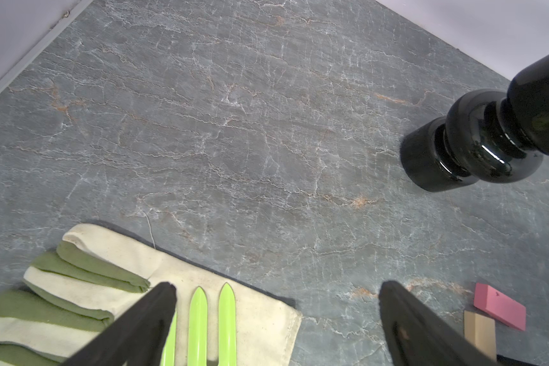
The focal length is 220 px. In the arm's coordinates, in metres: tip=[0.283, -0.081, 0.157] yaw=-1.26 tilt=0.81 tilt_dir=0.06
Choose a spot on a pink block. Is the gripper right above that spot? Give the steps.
Pink block: at (497, 304)
Going straight down, the gripper lands at: (239, 265)
Gap right in the picture ~ 0.315 m
Gap up in the picture ~ -0.049 m
Picture right, in the arm's axes = (cos(yaw), sin(yaw)) = (cos(-1.26), sin(-1.26)) = (0.306, -0.952)
Picture up, in the arm's axes = (-sin(yaw), cos(yaw)) = (0.952, 0.306)
Move = gap right * picture right + gap up * picture up = 0.315 * (0.306, -0.952) + (-0.049) * (0.952, 0.306) = (0.050, -0.315) m
New position = tip + move = (0.283, -0.081) + (0.050, -0.315) = (0.333, -0.396) m
Distance to move = sqrt(0.050**2 + (-0.315)**2) = 0.319 m
Lined up (within 0.02 m)? 0.319 >= 0.02, so no
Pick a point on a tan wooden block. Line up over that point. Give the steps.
Tan wooden block: at (479, 326)
Going straight down, the gripper lands at: (239, 265)
Gap right in the picture ~ 0.280 m
Gap up in the picture ~ -0.069 m
Picture right, in the arm's axes = (cos(yaw), sin(yaw)) = (cos(-1.26), sin(-1.26)) = (0.306, -0.952)
Picture up, in the arm's axes = (-sin(yaw), cos(yaw)) = (0.952, 0.306)
Move = gap right * picture right + gap up * picture up = 0.280 * (0.306, -0.952) + (-0.069) * (0.952, 0.306) = (0.020, -0.288) m
New position = tip + move = (0.283, -0.081) + (0.020, -0.288) = (0.303, -0.369) m
Distance to move = sqrt(0.020**2 + (-0.288)**2) = 0.289 m
Lined up to begin with (within 0.02 m)? 0.289 >= 0.02, so no
